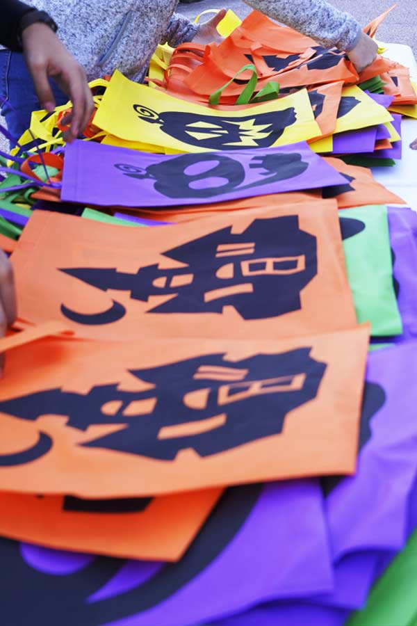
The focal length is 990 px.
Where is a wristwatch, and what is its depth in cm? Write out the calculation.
Pixel: (35, 19)
Opposite edges: (17, 30), (50, 16)
Span in the image = sqrt((50 - 17)^2 + (30 - 16)^2) = 36 px
Physical span ≈ 5.5 cm
Depth = focal length * physical span / span in the image = 990 * 5.5 / 36 = 151.2 cm
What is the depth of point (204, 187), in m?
1.586
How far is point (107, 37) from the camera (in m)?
1.977
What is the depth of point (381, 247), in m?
1.407
